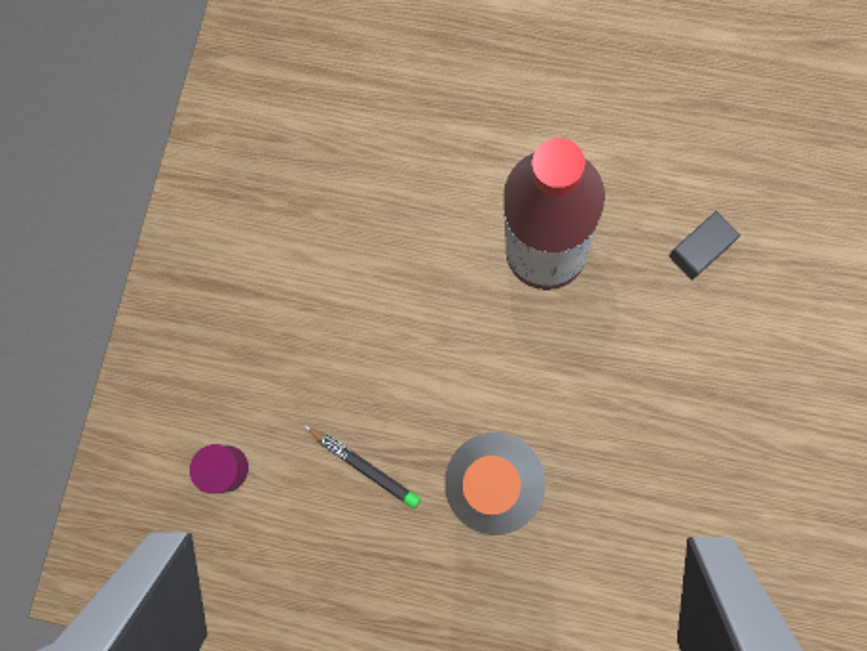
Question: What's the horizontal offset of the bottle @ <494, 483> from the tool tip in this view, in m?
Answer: Right 0.011 m.

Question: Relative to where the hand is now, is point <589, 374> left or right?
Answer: Right.

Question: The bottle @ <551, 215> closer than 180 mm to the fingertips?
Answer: Nope.

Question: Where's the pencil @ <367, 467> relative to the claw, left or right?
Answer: Left.

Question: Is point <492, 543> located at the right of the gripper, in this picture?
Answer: Yep.

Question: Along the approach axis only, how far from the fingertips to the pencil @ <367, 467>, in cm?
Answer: 38.3 cm.

